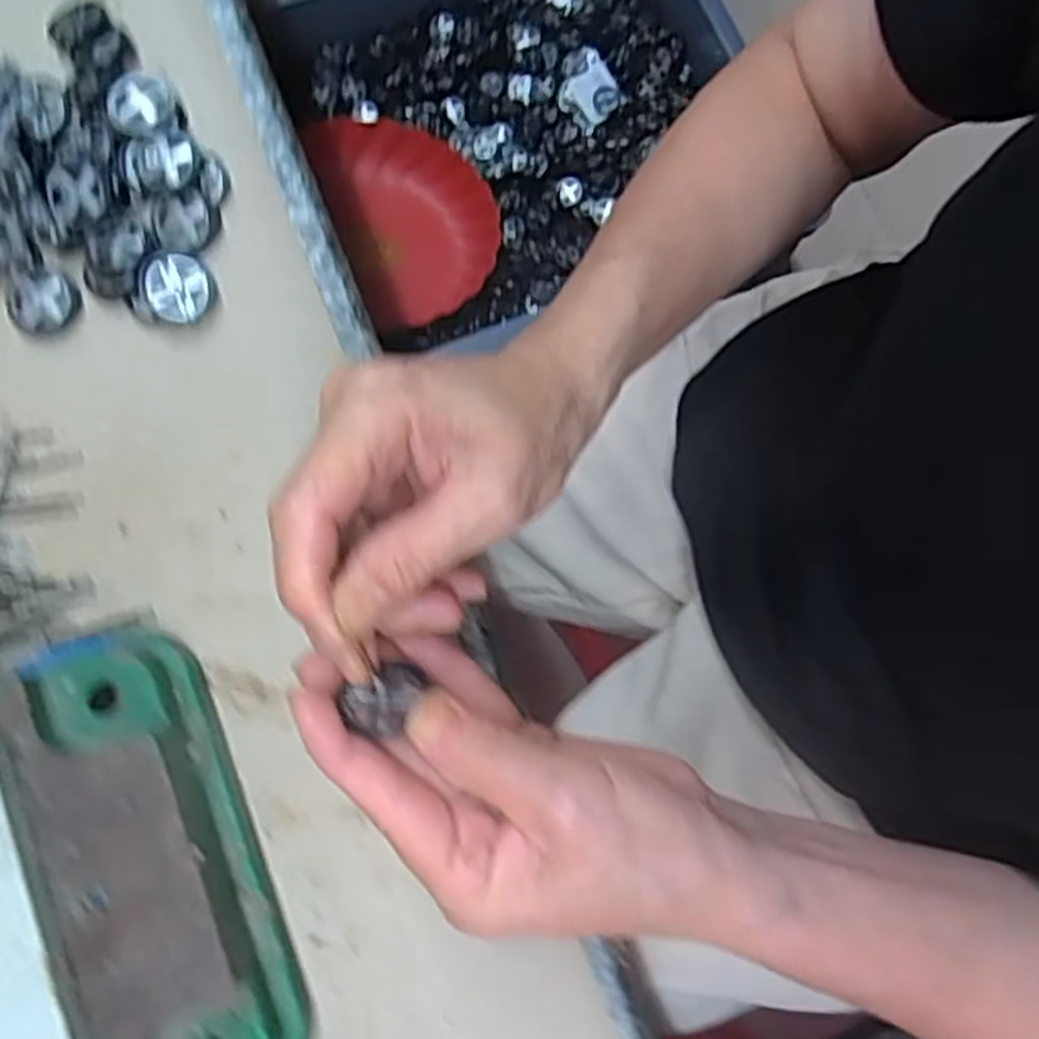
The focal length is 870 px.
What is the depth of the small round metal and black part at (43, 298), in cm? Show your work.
Edges: (5, 302), (82, 303)
Real size ≈ 3.1 cm
Apparent size = √((82 - 5)² + (303 - 302)²) = 77 px
Distance = focal length × real size / apparent size = 870 × 3.1 / 77 = 35.0 cm
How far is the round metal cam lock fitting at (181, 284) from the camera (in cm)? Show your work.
Edges: (136, 291), (217, 291)
Real size ≈ 3.3 cm
Apparent size = 217 - 136 = 81 px
Distance = focal length × real size / apparent size = 870 × 3.3 / 81 = 35.4 cm
